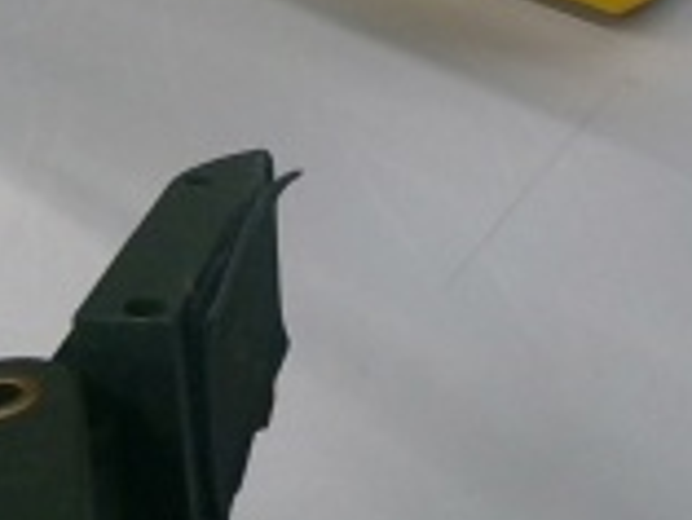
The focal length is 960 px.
Question: what's the real distance the spot at pixel <6, 434> to the spot at pixel <244, 81>
(Unit: centimeters) Digits only.
Answer: 23.5

Question: Camera-to-spot at pixel <200, 152> range? (Unit: centimeters) Digits only.
Answer: 27.7

Question: What depth does the camera see the spot at pixel <244, 81> at? (Unit: centimeters) Digits only.
Answer: 29.4

Question: Compute the depth of the spot at pixel <6, 434> in camera coordinates. (Unit: centimeters) Digits only.
Answer: 6.8

